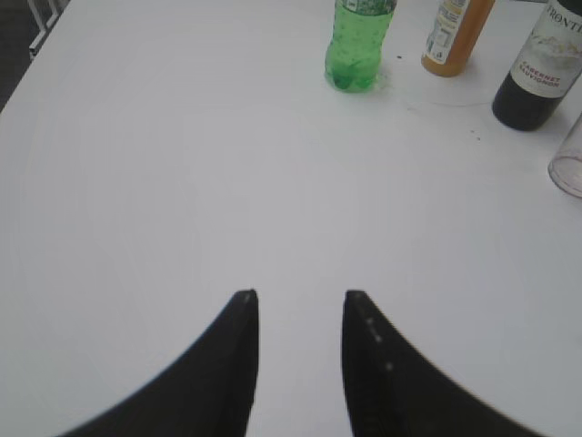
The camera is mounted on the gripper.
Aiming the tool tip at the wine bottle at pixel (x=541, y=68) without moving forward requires 21.1 centimeters to the right and 4.7 centimeters up.
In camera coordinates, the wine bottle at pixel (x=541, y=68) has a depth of 39.1 centimeters.
